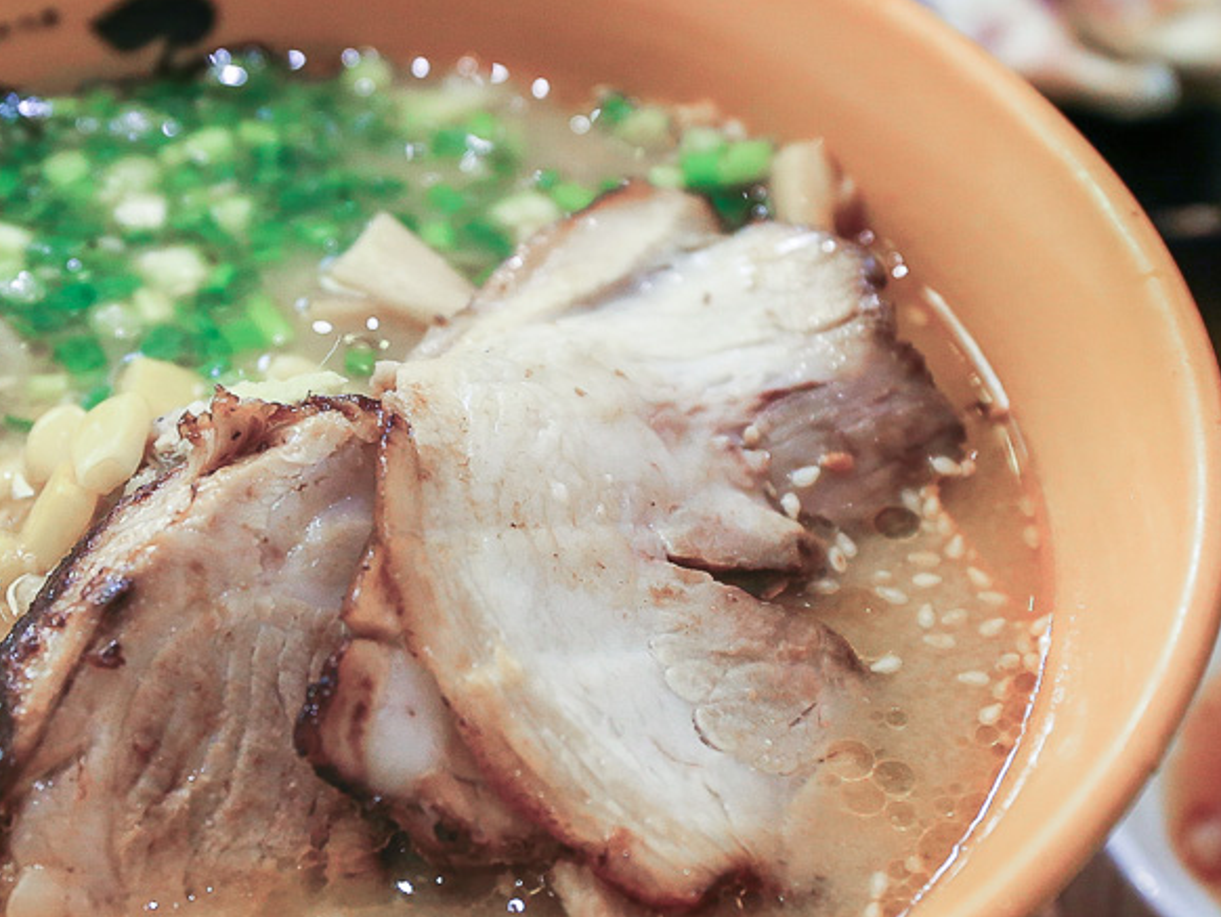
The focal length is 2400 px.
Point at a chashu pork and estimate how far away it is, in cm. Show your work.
Position in the image: (626, 550)
Edges: (487, 859), (764, 223)
Span in pixels = √((764 - 487)² + (859 - 223)²) = 694 px
Real span ≈ 7.2 cm
Depth = focal length × real span / span in pixels = 2400 × 7.2 / 694 = 24.9 cm
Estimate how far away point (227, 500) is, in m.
0.239
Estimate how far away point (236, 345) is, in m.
0.296
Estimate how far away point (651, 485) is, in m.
0.256
